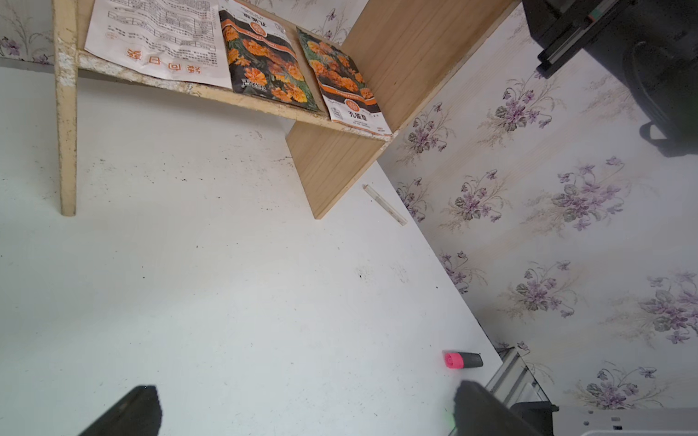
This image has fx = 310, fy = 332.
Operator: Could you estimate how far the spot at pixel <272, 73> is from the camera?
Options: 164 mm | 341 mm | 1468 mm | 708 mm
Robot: 341 mm
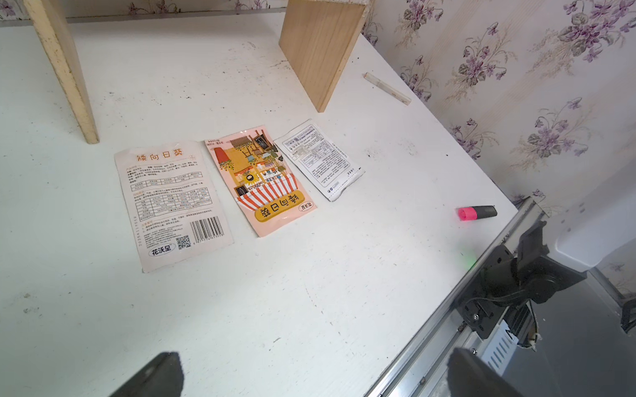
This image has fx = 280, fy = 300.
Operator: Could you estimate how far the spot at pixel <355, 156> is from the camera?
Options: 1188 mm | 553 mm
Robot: 553 mm
